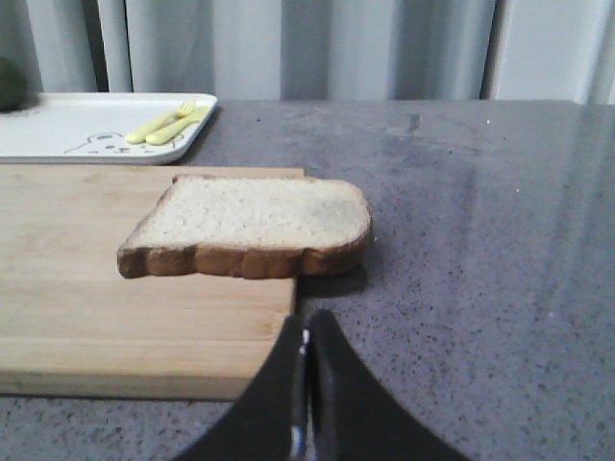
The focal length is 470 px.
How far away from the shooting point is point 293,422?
0.071 m

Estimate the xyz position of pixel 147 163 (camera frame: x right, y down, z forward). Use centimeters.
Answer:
(-14.9, -5.3, 45.2)

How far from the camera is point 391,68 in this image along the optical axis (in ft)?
2.333

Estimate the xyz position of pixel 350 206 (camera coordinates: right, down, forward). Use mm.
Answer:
(29, -8, 301)

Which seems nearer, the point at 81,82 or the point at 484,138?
the point at 484,138

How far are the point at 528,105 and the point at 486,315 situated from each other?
53.0cm

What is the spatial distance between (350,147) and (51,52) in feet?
1.616

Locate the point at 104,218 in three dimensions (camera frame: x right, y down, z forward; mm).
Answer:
(-136, -1, 324)

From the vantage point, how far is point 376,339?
23.8 cm

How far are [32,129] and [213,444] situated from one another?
600mm

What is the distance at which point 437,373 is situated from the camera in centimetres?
21.8

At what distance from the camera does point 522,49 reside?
2.211 ft

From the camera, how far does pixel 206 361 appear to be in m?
0.202

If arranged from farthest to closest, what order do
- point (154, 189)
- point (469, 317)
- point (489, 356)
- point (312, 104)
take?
1. point (312, 104)
2. point (154, 189)
3. point (469, 317)
4. point (489, 356)

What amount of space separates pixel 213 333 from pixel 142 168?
9.19 inches

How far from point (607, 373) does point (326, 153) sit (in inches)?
13.22

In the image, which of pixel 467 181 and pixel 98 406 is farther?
pixel 467 181

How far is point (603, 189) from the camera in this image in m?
0.408

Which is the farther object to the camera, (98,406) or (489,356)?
(489,356)

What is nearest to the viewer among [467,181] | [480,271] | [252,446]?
[252,446]

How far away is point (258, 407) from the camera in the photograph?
0.246ft

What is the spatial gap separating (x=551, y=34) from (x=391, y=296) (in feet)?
1.884

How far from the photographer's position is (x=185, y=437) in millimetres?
188
